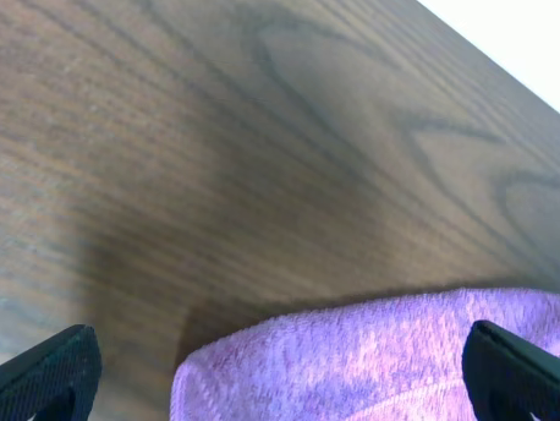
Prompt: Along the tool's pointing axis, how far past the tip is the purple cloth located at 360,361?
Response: Close to 7.4 cm.

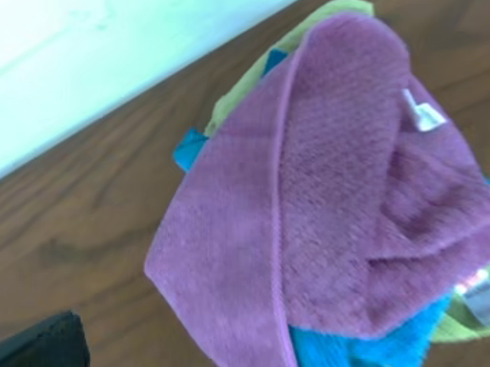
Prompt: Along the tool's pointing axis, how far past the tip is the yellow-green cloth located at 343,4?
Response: Close to 27.7 cm.

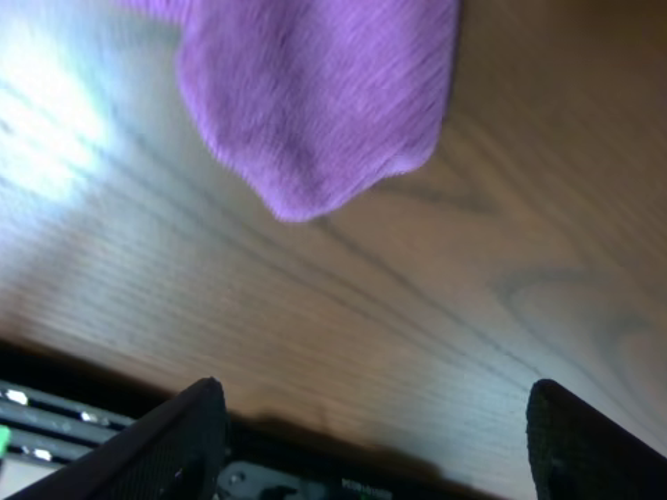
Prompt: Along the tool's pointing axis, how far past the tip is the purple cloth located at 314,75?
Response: Close to 11.1 cm.

